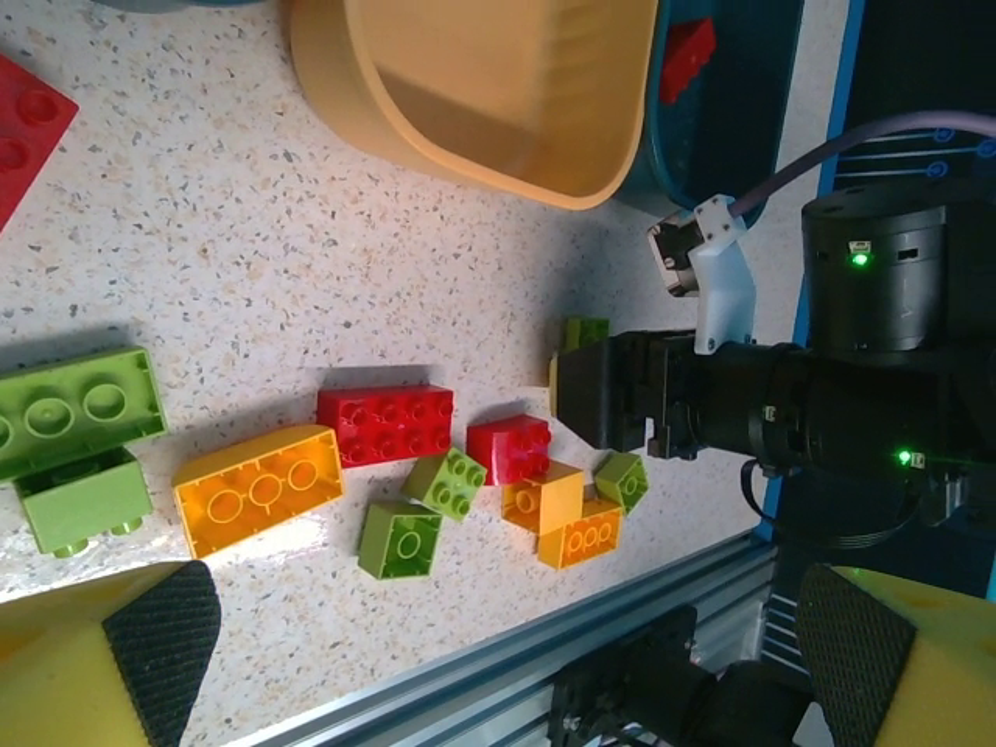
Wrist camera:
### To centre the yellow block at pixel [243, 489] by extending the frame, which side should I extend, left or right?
left

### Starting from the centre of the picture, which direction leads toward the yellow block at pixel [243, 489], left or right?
left

